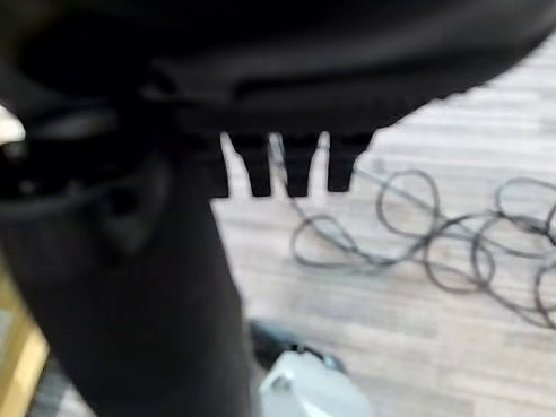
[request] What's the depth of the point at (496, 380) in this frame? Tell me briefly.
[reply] The point at (496, 380) sits 18.4 inches from the camera.
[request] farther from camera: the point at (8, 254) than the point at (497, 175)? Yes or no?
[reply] No.
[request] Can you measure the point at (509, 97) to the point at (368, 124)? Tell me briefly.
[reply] The distance of the point at (509, 97) from the point at (368, 124) is about 26.8 inches.
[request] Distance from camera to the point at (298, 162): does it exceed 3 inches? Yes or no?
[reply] Yes.
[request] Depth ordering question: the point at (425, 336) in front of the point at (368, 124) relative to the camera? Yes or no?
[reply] No.
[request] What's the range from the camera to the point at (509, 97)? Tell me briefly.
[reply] The z-distance from the camera to the point at (509, 97) is 23.2 inches.
